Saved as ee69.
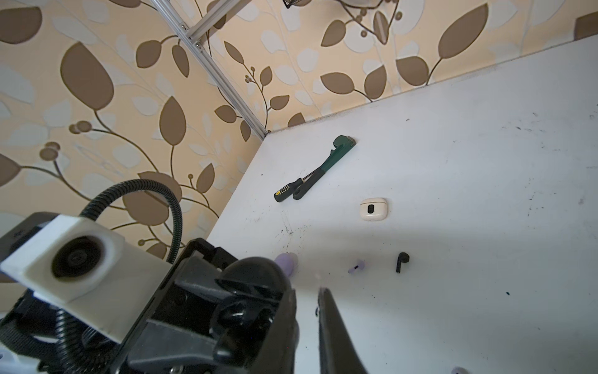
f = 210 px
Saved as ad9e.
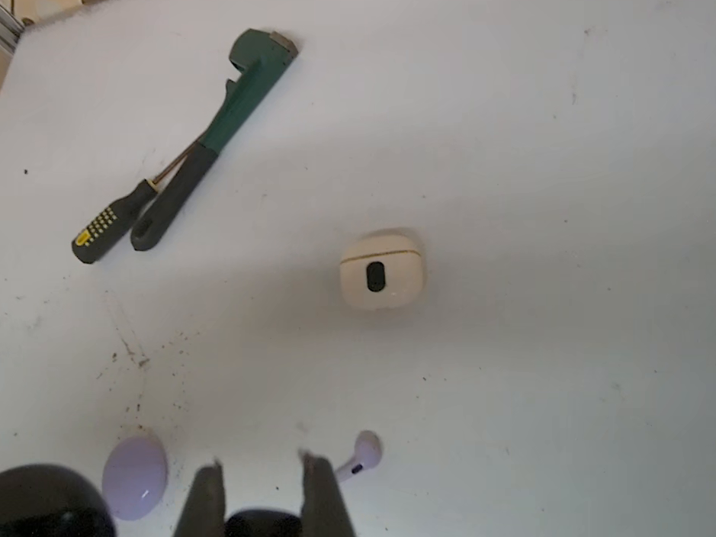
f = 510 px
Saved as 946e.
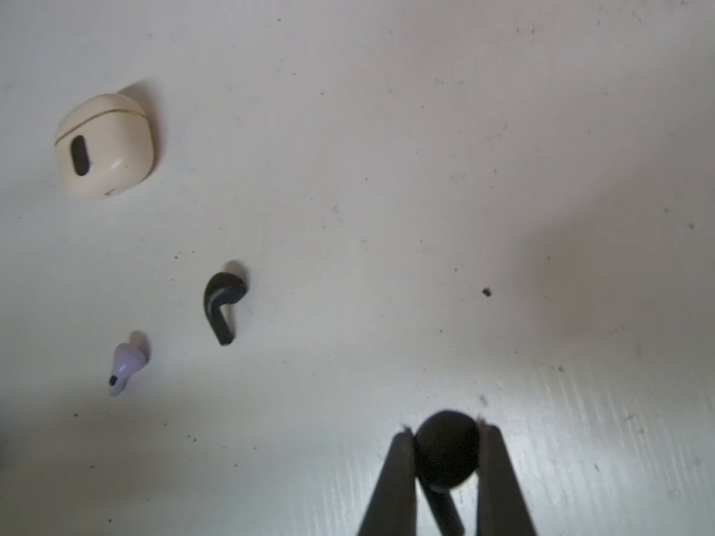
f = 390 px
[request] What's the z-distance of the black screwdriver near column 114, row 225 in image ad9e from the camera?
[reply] Approx. 430 millimeters
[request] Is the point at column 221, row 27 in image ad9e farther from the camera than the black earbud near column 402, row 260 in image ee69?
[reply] Yes
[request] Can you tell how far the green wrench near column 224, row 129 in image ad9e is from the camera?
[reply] Approx. 437 millimeters
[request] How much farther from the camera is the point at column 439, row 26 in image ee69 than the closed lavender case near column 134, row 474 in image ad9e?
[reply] 156 millimeters
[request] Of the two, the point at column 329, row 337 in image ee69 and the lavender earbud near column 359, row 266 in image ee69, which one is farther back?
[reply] The lavender earbud near column 359, row 266 in image ee69
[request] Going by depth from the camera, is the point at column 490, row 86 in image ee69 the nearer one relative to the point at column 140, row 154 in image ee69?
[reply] Yes
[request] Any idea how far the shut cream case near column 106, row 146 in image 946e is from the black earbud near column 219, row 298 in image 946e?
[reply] Approx. 92 millimeters
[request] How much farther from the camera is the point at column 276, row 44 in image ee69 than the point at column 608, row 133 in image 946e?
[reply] 550 millimeters
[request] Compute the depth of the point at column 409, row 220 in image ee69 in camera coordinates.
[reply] Approx. 381 millimeters
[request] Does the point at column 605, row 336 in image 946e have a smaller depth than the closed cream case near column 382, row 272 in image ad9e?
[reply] Yes
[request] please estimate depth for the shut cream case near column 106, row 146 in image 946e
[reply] Approx. 220 millimeters
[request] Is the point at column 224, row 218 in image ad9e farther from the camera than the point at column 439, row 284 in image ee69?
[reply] Yes
